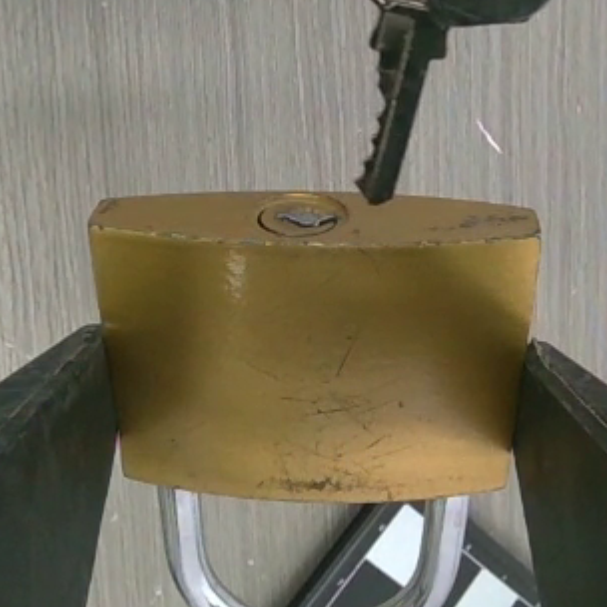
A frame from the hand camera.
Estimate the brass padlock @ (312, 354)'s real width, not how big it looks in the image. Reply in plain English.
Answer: Something like 0.07 m.
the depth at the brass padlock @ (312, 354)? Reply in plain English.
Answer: Depth: 0.13 m.
